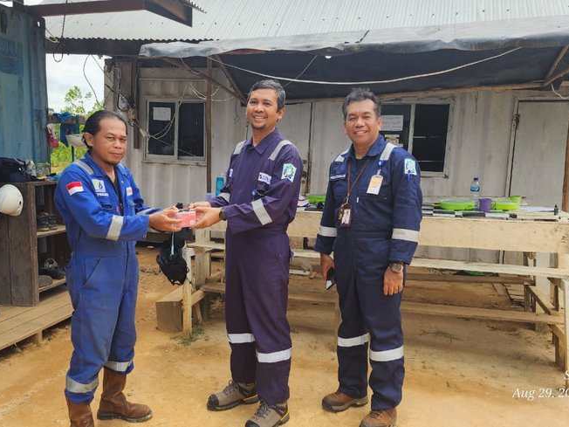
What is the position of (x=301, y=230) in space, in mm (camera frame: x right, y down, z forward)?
(150, 149, 4296)

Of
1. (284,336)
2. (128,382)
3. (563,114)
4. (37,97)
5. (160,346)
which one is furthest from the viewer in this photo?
(563,114)

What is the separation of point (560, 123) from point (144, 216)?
640cm

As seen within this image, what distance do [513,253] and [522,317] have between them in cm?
321

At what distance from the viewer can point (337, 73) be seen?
6.11 meters

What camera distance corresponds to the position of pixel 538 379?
3881mm

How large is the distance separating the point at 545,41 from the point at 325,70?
8.73 ft

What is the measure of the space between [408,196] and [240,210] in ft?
3.23

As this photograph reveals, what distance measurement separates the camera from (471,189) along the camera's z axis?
19.0 feet

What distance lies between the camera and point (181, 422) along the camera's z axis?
3073mm

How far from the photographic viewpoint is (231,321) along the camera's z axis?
123 inches

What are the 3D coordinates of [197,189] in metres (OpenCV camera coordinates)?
(-1.45, -0.39, 7.86)

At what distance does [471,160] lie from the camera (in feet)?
23.2

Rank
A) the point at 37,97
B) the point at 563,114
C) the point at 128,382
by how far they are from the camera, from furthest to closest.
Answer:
1. the point at 563,114
2. the point at 37,97
3. the point at 128,382

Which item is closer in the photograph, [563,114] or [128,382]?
[128,382]

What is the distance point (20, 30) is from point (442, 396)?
554 cm

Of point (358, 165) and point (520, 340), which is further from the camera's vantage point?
point (520, 340)

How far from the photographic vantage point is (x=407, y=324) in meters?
5.11

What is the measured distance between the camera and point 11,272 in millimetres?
4713

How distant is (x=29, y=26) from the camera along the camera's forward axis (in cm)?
529

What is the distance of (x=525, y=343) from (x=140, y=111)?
646 centimetres

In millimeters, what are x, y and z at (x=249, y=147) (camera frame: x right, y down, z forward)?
(-230, -429, 3069)
